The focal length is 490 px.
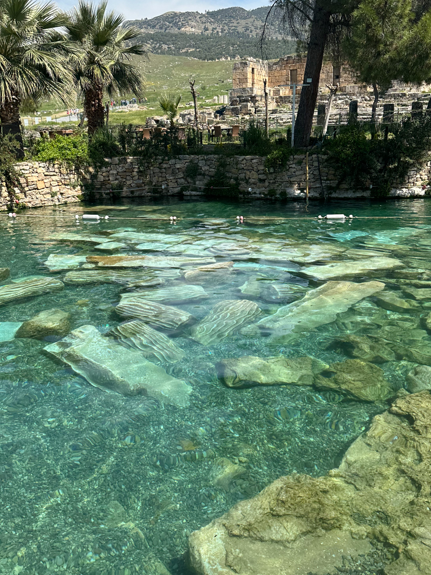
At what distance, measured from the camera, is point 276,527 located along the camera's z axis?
279cm

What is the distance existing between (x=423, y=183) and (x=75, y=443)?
583 inches

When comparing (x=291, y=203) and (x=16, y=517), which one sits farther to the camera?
(x=291, y=203)

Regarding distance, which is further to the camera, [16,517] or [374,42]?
[374,42]

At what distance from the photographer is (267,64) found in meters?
34.0

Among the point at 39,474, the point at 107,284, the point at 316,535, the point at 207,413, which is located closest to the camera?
the point at 316,535

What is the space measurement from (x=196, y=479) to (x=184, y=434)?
52 centimetres

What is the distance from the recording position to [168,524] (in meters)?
2.87

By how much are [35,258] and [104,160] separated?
9.08 metres

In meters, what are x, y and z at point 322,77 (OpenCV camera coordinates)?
(6.99, -13.78, 32.67)

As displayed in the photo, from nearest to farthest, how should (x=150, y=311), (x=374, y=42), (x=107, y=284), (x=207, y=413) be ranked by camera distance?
(x=207, y=413)
(x=150, y=311)
(x=107, y=284)
(x=374, y=42)

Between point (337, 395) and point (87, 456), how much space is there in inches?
83.4

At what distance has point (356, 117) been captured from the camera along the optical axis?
643 inches

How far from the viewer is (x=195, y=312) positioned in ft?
19.3

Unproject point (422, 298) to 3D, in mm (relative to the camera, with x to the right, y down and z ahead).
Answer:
(2642, 141, 6300)

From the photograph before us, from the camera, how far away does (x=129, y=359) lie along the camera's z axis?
15.5 feet

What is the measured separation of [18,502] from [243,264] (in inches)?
219

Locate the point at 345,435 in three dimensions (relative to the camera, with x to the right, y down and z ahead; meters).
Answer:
(0.98, 1.12, 3.66)

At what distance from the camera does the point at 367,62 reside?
13.4m

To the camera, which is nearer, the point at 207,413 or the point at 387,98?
the point at 207,413

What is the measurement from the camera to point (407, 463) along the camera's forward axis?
3.33 m

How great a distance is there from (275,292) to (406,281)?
6.41 feet

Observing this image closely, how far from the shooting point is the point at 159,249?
9235 millimetres
